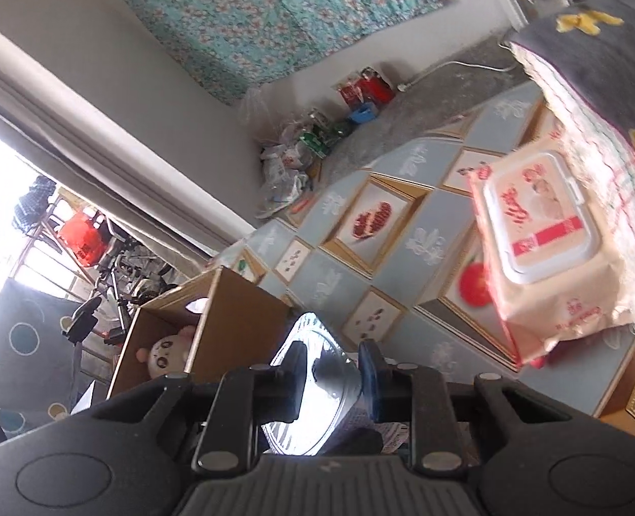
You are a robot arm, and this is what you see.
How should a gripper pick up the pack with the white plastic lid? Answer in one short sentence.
Grip the soft pack gently by its sides, keeping the lid closed and not squeezing hard.
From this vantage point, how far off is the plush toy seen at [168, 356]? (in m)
0.571
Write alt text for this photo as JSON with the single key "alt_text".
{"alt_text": "A tilted view past black gripper jaws of a patterned floor covering with a shiny silver object, a cardboard box and a pink pack of wipes, with a floral curtain behind."}
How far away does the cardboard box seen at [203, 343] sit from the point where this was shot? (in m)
0.408
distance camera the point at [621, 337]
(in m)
0.207
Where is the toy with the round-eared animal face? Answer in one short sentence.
It is inside the open cardboard box.
